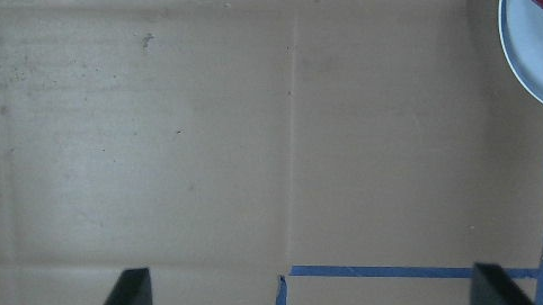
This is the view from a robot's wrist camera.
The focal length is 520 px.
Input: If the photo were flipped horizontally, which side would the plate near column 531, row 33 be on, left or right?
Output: Left
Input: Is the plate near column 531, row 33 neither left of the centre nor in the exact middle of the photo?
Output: Yes
